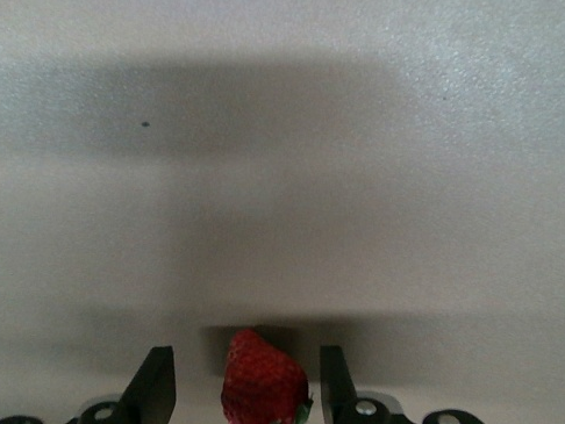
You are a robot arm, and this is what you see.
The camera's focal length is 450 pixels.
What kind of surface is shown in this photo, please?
A plain, pale greyish surface
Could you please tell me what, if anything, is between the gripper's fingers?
A red strawberry
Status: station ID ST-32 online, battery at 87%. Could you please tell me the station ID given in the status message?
ST-32
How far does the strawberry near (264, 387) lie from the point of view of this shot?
14.8 cm.
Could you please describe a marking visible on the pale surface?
There is a small dark speck on the pale surface toward the upper left.
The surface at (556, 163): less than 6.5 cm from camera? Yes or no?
No.
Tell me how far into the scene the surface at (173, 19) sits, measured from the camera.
13.9 cm.
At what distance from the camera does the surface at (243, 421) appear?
14.8 cm.
